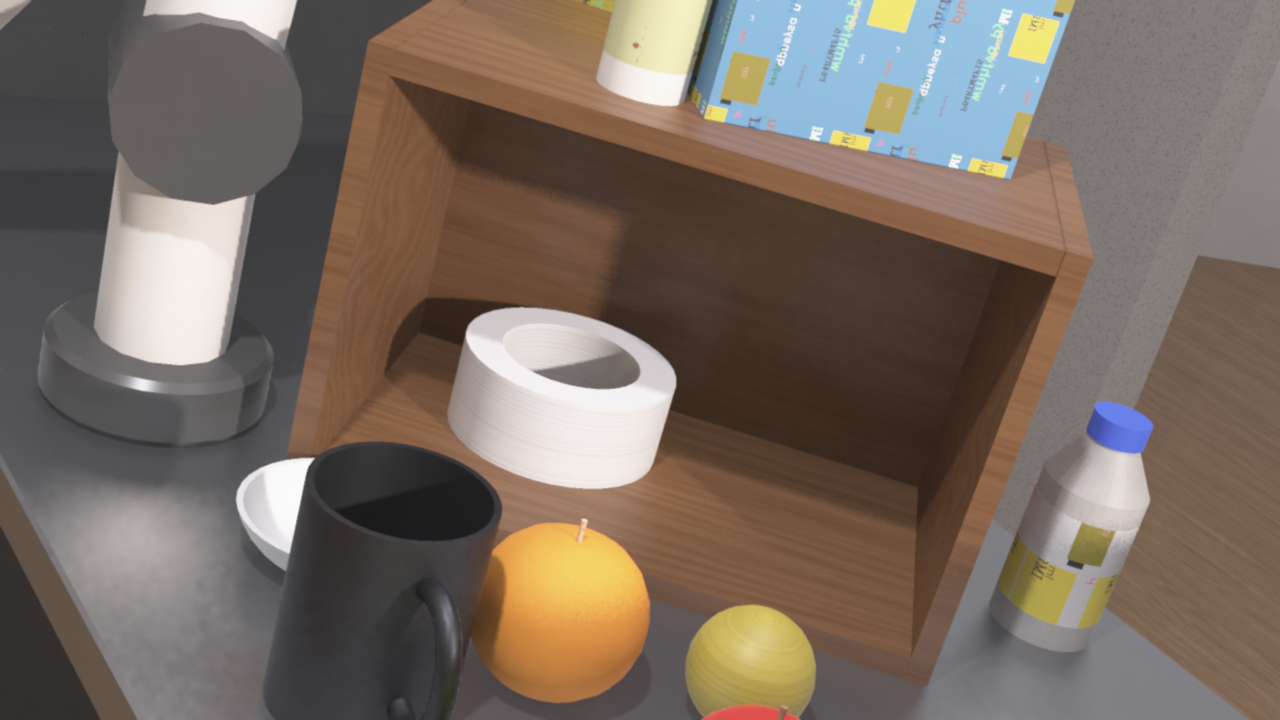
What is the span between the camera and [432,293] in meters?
1.013

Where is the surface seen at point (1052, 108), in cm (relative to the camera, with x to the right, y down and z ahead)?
(67.7, -41.3, 285.1)

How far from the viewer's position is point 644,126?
2.487 ft

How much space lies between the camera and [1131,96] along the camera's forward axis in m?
2.723

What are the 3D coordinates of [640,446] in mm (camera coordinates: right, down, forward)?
(0, 45, 911)

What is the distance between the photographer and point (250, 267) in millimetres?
1076

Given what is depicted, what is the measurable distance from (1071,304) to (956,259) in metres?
0.202

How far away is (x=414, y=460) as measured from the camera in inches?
27.90

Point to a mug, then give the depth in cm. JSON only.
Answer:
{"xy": [380, 585], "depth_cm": 64.7}

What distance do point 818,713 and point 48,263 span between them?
524mm

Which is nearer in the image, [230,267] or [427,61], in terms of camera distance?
[427,61]

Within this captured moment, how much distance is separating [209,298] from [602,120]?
0.751ft

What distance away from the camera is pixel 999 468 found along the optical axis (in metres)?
0.788

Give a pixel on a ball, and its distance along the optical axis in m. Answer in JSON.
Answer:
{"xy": [750, 662], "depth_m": 0.728}

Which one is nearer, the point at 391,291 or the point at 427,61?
the point at 427,61

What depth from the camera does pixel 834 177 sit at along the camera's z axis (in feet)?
2.491

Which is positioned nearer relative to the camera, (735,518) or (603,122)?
(603,122)

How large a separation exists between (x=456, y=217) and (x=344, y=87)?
43.1 cm

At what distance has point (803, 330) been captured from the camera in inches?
38.73
